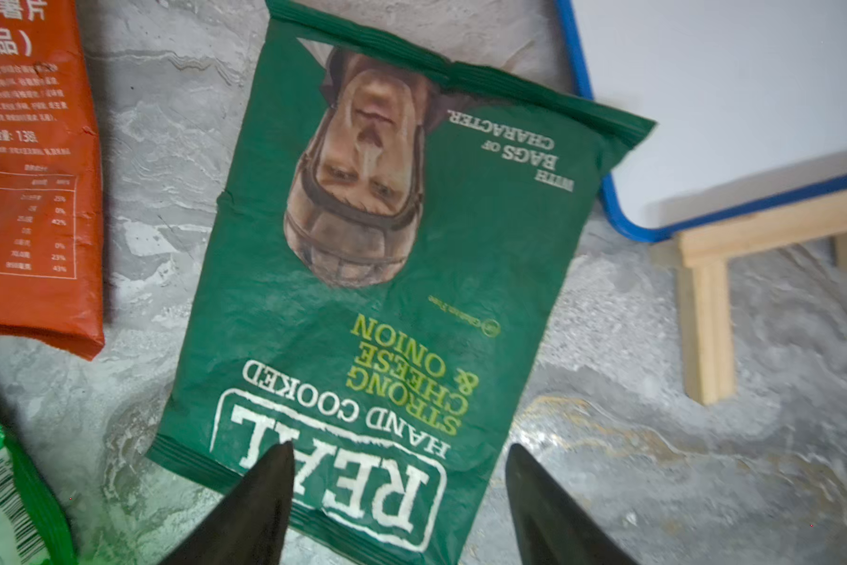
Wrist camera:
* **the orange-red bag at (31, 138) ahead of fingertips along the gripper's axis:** 0.134 m
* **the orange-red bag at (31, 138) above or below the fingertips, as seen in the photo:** above
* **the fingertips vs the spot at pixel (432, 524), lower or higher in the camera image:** higher
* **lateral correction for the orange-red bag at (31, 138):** left
